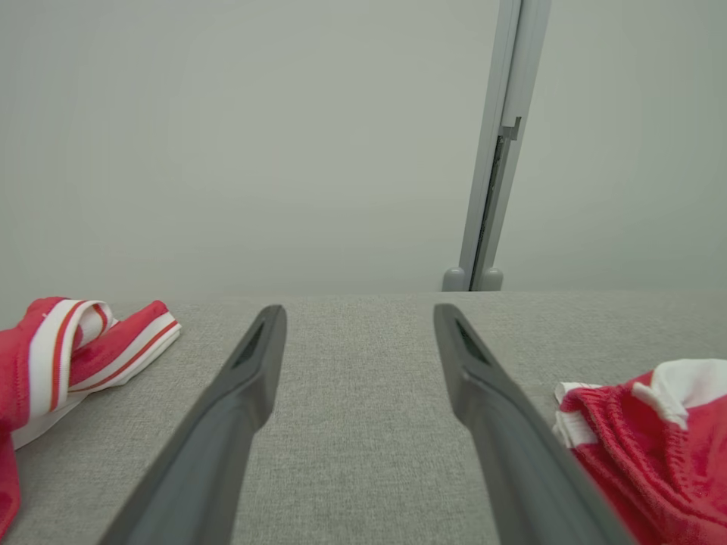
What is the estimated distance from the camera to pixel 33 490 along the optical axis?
180mm

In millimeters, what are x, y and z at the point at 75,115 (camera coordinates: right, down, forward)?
(-436, -238, 563)

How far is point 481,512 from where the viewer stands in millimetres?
168

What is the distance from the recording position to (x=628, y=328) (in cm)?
31.5

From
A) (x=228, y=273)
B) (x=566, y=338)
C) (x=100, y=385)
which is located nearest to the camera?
(x=100, y=385)

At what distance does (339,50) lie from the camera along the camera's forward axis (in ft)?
1.78

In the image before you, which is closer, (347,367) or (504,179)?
(347,367)

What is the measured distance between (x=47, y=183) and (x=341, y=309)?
0.59m

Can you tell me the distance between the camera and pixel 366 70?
0.56m

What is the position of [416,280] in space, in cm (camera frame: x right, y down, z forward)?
(10.4, 1.7, 72.5)

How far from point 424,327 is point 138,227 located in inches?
22.36

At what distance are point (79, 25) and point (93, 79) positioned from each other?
6.9 cm

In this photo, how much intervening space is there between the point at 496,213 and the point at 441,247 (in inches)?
4.50

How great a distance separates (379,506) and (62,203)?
28.34 inches

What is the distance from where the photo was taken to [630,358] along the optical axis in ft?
0.89

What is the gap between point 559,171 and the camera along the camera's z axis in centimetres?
63.2

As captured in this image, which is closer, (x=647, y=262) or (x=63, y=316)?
(x=63, y=316)

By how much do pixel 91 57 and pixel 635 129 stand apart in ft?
2.76

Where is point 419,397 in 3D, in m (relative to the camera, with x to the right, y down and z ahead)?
(0.036, 0.081, 0.236)

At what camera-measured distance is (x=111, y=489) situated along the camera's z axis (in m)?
0.18

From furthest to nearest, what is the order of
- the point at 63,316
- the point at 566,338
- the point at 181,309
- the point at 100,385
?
the point at 181,309, the point at 566,338, the point at 100,385, the point at 63,316

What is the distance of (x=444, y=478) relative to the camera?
184 millimetres

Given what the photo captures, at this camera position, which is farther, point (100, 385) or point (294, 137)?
point (294, 137)
